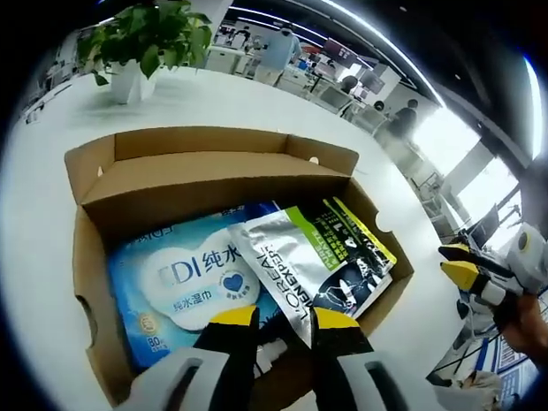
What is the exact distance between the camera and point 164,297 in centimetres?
11.1

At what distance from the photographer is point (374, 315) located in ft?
0.418

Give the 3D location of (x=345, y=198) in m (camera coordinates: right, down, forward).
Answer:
(0.096, -0.011, 0.240)

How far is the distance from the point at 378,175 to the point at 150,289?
680mm

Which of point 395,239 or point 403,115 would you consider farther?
point 403,115

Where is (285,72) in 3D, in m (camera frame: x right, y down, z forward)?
(0.139, -1.985, 2.237)

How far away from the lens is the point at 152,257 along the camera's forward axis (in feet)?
0.410

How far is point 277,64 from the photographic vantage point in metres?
1.982

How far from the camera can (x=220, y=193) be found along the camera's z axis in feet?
0.493

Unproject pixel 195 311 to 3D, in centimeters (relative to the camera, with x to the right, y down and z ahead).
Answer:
(-6.0, 7.7, 11.3)

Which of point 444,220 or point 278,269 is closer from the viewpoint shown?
point 278,269

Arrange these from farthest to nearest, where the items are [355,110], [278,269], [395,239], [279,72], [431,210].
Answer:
[355,110] → [279,72] → [431,210] → [395,239] → [278,269]

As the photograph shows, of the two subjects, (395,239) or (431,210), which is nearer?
(395,239)

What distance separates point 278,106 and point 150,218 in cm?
61.5

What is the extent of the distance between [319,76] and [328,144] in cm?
291.6

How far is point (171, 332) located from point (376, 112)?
3.269m

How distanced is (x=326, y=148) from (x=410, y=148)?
4.275m

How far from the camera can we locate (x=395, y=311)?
22.6cm

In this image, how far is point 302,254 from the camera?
0.501 ft

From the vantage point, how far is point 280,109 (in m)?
0.594

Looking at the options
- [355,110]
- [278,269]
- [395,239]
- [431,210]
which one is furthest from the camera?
[355,110]

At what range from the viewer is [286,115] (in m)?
0.569

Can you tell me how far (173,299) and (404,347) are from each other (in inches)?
13.38
